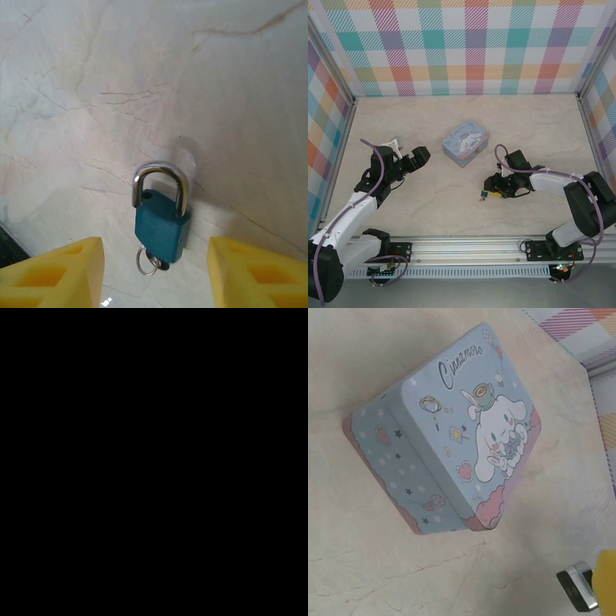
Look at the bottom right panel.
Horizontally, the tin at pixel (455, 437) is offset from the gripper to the right.
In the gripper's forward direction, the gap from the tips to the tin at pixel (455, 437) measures 0.161 meters.
